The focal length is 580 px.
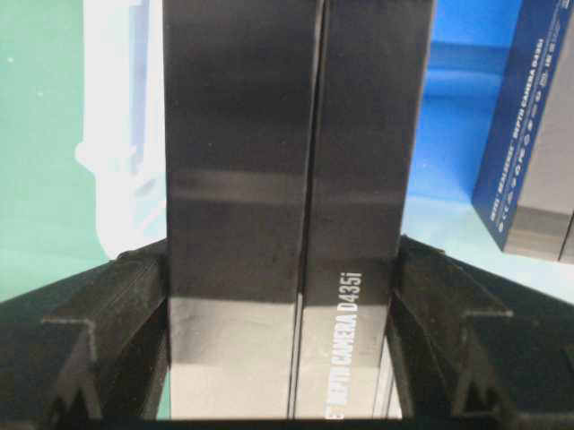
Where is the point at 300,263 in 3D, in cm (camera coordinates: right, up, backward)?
(0.4, -0.9, -13.0)

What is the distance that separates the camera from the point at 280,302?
0.132m

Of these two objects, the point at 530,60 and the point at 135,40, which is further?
the point at 530,60

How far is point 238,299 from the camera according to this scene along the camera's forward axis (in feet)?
0.433

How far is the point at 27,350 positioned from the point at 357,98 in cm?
7.5

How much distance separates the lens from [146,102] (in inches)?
11.75

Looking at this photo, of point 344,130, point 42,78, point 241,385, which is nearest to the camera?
point 344,130

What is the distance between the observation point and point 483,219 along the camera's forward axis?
363mm

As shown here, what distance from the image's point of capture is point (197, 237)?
12.6cm

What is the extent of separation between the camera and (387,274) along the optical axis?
13.1 cm

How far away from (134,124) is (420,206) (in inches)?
8.06

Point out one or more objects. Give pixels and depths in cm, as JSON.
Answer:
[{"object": "box", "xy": [287, 206], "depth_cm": 12.4}]

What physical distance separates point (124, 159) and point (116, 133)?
0.55 inches

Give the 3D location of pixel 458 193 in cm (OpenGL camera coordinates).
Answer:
(11.9, 2.1, -39.8)

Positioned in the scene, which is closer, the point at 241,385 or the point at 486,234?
the point at 241,385

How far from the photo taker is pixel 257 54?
0.112 m

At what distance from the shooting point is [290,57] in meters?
0.112
